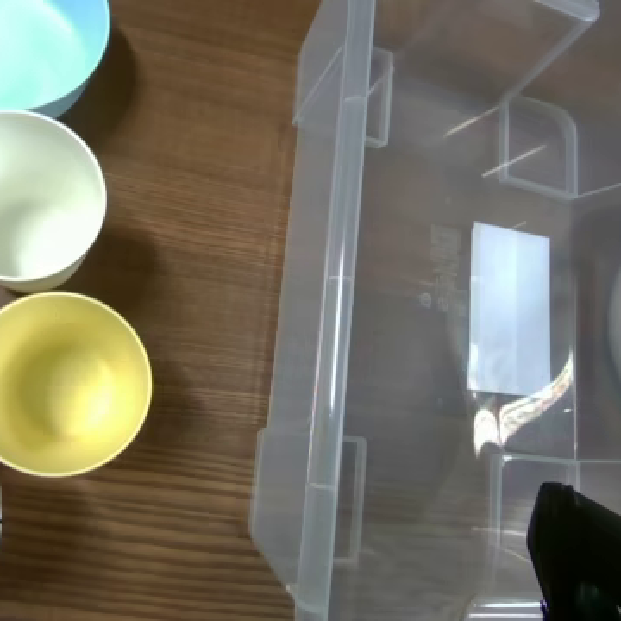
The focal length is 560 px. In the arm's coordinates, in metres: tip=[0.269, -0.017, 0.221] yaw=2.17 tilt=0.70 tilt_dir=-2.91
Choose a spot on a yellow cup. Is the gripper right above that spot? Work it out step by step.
Yellow cup: pixel (54, 368)
Going straight down, the gripper lands at: (142, 444)
Gap right in the picture ≈ -0.050 m
Gap up in the picture ≈ 0.042 m
Picture right, in the arm's axes = (cos(yaw), sin(yaw)) = (cos(2.17), sin(2.17)) = (-0.564, 0.826)
Picture up, in the arm's axes = (-sin(yaw), cos(yaw)) = (-0.826, -0.564)
Move = gap right × picture right + gap up × picture up = -0.050 × (-0.564, 0.826) + 0.042 × (-0.826, -0.564) = (-0.006, -0.065) m
Target = tip + move = (0.269, -0.017) + (-0.006, -0.065) = (0.263, -0.082) m
Distance to move = √((-0.006)² + (-0.065)²) = 0.065 m
Lined up (within 0.02 m)? 0.065 ≥ 0.02, so no
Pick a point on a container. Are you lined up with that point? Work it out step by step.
Container: pixel (508, 118)
Going straight down, the gripper lands at: (142, 444)
Gap right in the picture ≈ 0.267 m
Gap up in the picture ≈ 0.246 m
Picture right, in the arm's axes = (cos(yaw), sin(yaw)) = (cos(2.17), sin(2.17)) = (-0.564, 0.826)
Picture up, in the arm's axes = (-sin(yaw), cos(yaw)) = (-0.826, -0.564)
Move = gap right × picture right + gap up × picture up = 0.267 × (-0.564, 0.826) + 0.246 × (-0.826, -0.564) = (-0.354, 0.082) m
Target = tip + move = (0.269, -0.017) + (-0.354, 0.082) = (-0.085, 0.065) m
Distance to move = √((-0.354)² + 0.082²) = 0.363 m
Lined up (within 0.02 m)? 0.363 ≥ 0.02, so no
